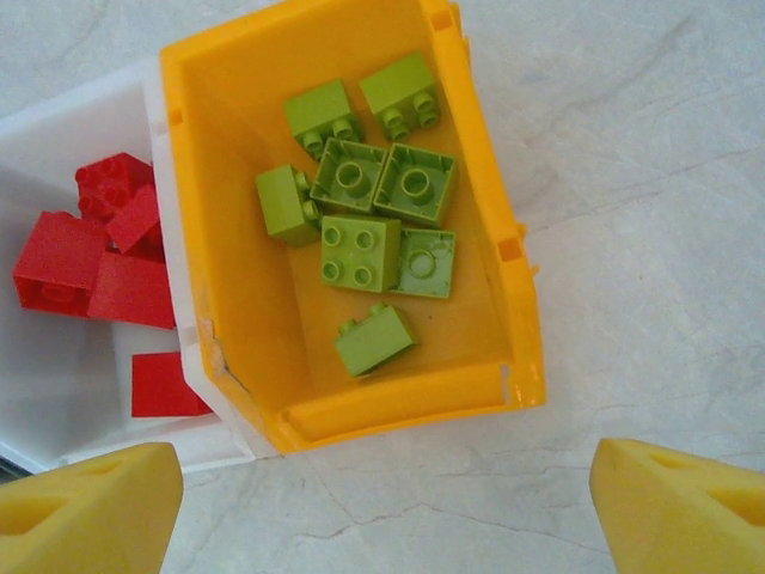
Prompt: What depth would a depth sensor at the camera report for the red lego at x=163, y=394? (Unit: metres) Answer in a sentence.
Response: Looking through the camera, the red lego at x=163, y=394 is about 0.231 metres away.

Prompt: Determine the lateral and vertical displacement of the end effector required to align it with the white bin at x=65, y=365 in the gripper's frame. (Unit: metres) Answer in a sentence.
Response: To center the white bin at x=65, y=365 on the tool axis, the gripper moves 0.165 metres to the left and 0.071 metres down.

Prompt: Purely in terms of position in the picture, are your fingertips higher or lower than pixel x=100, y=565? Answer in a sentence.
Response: In the picture, the fingertips appear higher than pixel x=100, y=565.

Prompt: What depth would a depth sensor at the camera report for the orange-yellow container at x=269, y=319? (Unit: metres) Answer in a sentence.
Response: Looking through the camera, the orange-yellow container at x=269, y=319 is about 0.213 metres away.

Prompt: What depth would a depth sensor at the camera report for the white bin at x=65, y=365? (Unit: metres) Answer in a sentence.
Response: Looking through the camera, the white bin is about 0.243 metres away.

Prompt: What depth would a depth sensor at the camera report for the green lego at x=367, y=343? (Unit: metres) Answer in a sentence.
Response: Looking through the camera, the green lego at x=367, y=343 is about 0.206 metres away.

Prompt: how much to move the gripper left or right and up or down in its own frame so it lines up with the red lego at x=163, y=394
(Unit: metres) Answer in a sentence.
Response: The sideways and vertical offset from the gripper's axis to the red lego at x=163, y=394 is 0.108 metres to the left and 0.077 metres down.

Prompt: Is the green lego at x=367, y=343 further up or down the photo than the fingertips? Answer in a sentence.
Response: In the photo, the green lego at x=367, y=343 appears further up.

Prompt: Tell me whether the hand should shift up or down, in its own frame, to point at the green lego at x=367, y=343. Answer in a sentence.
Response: For pointing at the green lego at x=367, y=343, the required vertical shift in the end effector's frame is down.

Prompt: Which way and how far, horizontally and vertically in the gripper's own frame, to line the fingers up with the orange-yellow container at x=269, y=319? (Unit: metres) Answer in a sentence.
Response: To line the gripper up with the orange-yellow container at x=269, y=319 in its own frame, it should move 0.051 metres to the left and 0.035 metres down.

